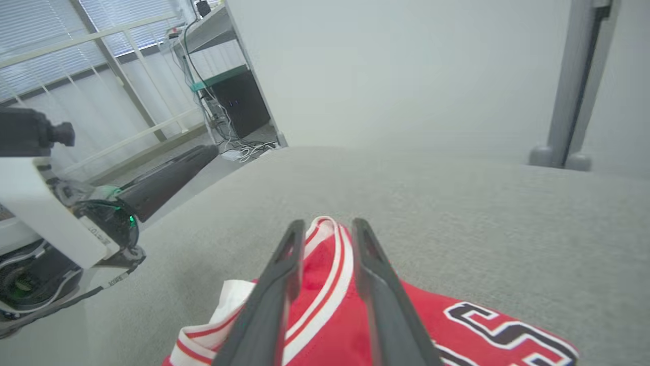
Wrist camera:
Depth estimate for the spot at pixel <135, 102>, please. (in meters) The camera is 2.396 meters from the spot at pixel <135, 102>.
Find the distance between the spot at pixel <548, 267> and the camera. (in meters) That's 0.179 meters.
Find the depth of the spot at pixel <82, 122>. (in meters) I'd estimate 2.150 meters.
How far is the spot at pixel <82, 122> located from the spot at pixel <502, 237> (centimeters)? I get 307.9 centimeters.
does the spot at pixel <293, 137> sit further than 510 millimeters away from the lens Yes.
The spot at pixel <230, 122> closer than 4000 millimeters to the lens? Yes.
